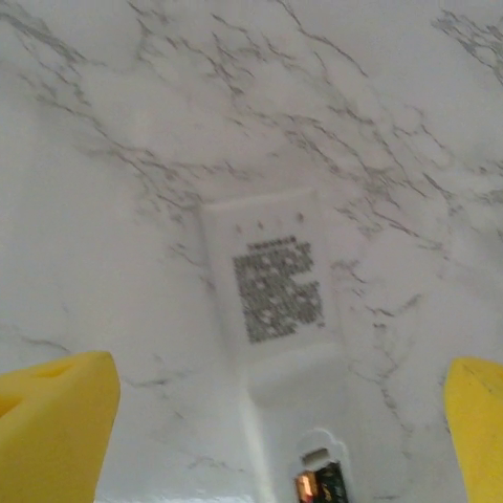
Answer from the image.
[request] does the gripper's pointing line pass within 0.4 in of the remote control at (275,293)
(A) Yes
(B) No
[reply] (B) No
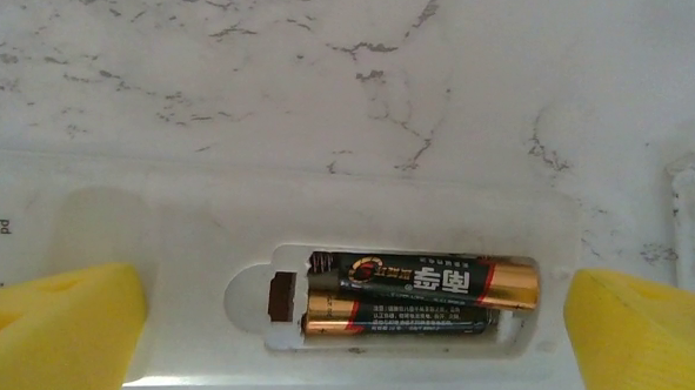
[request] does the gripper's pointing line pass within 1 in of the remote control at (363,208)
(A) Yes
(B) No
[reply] (A) Yes
